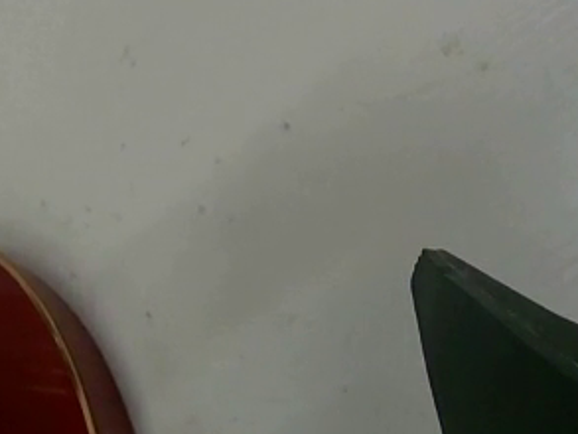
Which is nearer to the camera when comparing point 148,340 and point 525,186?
point 525,186

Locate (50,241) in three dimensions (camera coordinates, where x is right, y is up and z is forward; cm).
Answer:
(-10.3, -1.1, 32.9)

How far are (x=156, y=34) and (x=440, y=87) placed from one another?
0.13 metres

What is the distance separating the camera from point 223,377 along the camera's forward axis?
262 mm

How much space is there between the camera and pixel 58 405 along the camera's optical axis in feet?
0.99

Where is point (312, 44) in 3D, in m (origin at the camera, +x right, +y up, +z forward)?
(0.008, 0.059, 0.265)

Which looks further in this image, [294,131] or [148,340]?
[148,340]

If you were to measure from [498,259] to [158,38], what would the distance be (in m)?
0.17

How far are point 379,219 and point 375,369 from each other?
4.4 cm

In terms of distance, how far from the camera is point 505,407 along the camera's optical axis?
0.11 metres

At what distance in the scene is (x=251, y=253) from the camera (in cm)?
26.4

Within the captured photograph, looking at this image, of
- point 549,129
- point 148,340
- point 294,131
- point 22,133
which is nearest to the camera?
point 549,129

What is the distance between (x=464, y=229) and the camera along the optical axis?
22.3 cm

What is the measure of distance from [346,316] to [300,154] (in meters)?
0.06

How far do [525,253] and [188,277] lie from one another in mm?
120

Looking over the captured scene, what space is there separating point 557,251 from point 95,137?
195 mm

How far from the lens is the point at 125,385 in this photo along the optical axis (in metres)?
0.29

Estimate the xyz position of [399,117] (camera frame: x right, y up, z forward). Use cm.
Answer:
(3.3, 3.1, 24.1)

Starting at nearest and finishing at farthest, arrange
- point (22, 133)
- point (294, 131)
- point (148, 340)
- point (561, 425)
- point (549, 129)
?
point (561, 425)
point (549, 129)
point (294, 131)
point (148, 340)
point (22, 133)

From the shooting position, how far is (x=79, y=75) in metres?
0.34

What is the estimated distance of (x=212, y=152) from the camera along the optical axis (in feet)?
0.93

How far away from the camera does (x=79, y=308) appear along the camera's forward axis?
31.0 cm

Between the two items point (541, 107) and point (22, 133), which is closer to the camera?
point (541, 107)
